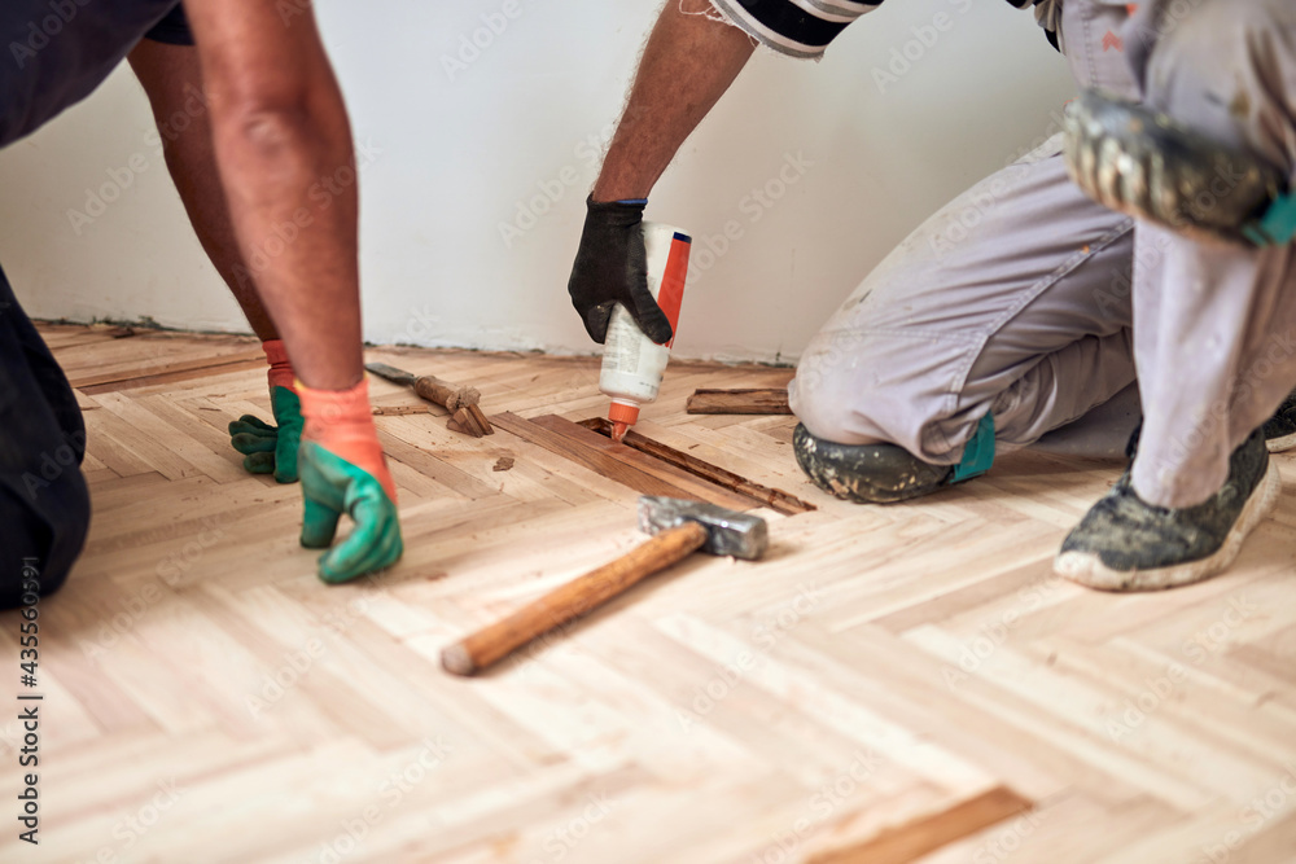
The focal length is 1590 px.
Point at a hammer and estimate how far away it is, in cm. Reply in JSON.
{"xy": [617, 575], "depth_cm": 143.2}
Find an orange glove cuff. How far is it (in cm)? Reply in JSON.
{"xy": [346, 429], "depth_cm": 145.9}
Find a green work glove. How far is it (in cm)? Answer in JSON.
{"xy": [347, 483], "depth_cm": 146.3}
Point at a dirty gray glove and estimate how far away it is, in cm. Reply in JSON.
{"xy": [614, 271], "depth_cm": 183.9}
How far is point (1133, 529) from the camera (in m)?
1.485
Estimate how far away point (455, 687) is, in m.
1.307
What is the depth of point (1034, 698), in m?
1.304
